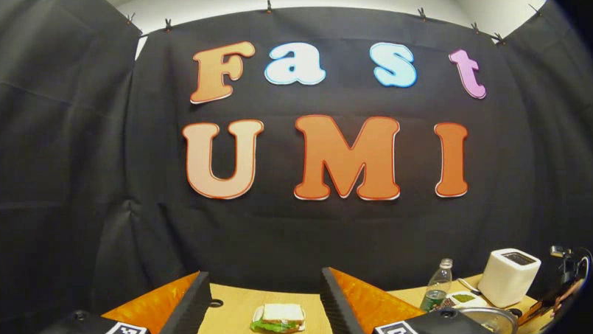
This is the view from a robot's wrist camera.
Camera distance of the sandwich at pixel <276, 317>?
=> About 474 mm.
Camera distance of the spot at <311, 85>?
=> About 792 mm.
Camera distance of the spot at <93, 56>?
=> About 560 mm.
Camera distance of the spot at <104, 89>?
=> About 659 mm.
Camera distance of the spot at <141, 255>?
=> About 737 mm.
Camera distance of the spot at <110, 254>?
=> About 580 mm.
